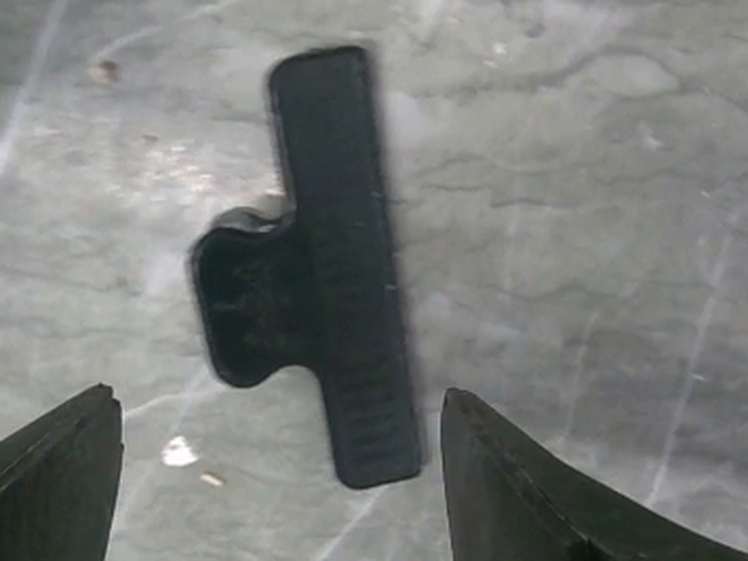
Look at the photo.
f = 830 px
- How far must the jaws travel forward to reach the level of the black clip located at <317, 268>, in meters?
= 0.040
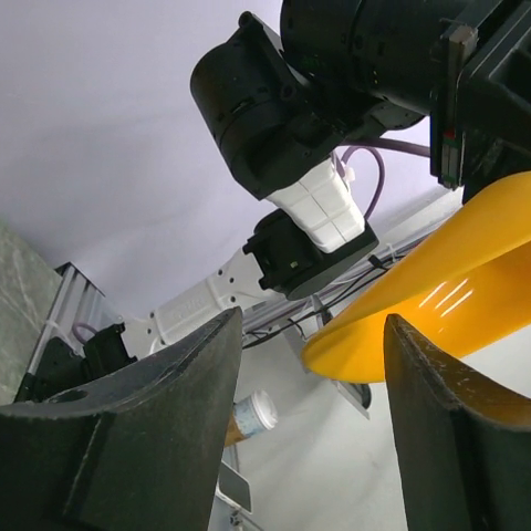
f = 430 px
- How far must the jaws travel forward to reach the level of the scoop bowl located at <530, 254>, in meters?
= 0.030
